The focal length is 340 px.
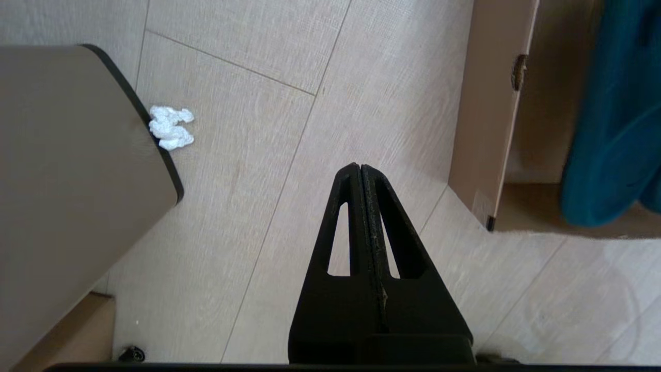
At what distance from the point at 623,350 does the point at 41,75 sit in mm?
878

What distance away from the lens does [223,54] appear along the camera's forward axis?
0.384 metres

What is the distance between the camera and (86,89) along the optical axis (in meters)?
0.331

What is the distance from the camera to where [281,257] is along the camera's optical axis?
0.492 m

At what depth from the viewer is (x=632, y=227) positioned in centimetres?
33.7

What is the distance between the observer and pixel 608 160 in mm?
303

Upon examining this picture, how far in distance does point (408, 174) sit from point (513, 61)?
7.45 inches

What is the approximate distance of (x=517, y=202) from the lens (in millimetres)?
386

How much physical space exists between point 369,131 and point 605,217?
26.2 centimetres

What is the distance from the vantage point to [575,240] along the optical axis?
479 mm

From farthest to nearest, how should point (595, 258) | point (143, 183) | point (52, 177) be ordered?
point (595, 258) → point (143, 183) → point (52, 177)

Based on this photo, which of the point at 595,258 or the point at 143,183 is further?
the point at 595,258

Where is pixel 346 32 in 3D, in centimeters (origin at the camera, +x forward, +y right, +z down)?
(37.5, 1.8, -17.7)

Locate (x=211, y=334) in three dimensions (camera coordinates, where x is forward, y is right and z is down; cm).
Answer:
(55.1, -19.6, 23.7)

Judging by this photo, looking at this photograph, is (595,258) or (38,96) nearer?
(38,96)

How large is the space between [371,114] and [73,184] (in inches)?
12.24

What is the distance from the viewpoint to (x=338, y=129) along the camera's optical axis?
418 mm
